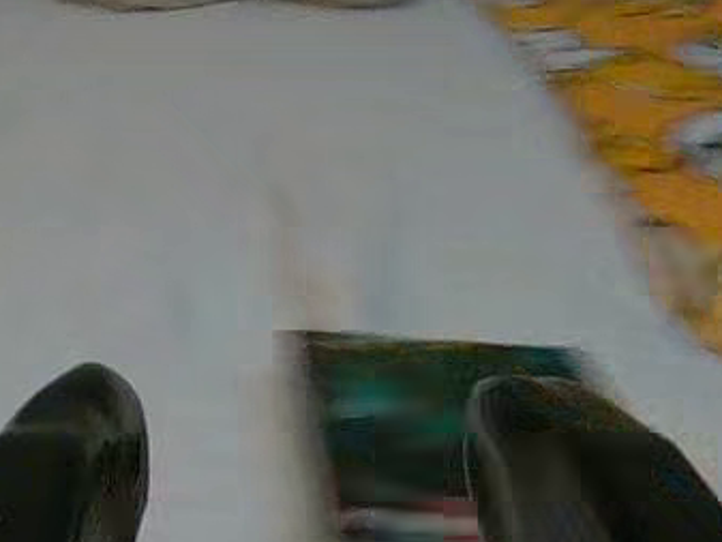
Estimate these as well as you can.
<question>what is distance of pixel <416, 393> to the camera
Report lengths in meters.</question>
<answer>0.376 meters</answer>
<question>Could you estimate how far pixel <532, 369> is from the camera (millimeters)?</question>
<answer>412 millimeters</answer>
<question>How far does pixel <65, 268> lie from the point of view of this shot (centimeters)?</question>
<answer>48.8 centimeters</answer>
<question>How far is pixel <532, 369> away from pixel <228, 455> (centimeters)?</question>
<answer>14.8 centimeters</answer>
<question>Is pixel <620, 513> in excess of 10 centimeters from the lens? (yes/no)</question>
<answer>No</answer>
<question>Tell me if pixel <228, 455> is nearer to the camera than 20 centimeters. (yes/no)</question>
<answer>No</answer>
